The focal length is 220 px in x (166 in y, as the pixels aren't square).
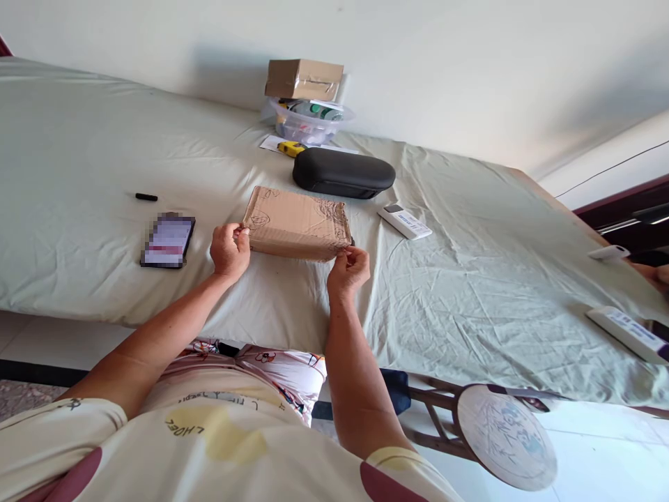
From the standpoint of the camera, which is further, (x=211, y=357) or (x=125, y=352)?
(x=211, y=357)

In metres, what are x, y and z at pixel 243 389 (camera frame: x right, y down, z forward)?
(-0.125, 0.264, 0.290)

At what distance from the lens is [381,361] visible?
440mm

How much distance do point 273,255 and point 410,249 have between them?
0.37m

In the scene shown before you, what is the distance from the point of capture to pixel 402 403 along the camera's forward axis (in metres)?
0.84

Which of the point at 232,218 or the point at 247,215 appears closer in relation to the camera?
the point at 247,215

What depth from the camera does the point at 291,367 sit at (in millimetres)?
429

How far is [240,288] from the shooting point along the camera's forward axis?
38.9 centimetres

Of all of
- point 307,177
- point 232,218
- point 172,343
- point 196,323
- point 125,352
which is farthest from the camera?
point 307,177

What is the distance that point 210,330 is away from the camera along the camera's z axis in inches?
12.73

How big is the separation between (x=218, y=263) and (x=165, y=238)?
0.530ft

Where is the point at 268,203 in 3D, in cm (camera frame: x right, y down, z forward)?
(-12.3, -12.4, 41.5)

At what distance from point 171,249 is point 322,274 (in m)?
0.33

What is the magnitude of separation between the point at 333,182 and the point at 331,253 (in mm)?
306

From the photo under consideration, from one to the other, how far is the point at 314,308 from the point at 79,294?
41.9 centimetres

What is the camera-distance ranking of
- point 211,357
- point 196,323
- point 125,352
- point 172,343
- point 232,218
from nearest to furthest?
point 125,352 < point 172,343 < point 196,323 < point 211,357 < point 232,218

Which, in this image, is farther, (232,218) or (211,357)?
(232,218)

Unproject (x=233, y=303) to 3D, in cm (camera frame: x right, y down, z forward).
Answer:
(-17.7, 12.8, 36.8)

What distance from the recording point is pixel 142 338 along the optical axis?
0.760ft

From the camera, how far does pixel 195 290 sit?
300mm

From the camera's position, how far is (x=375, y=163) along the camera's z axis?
2.263 feet

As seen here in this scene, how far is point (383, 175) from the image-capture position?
0.70 m

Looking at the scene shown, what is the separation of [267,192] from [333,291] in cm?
28.5
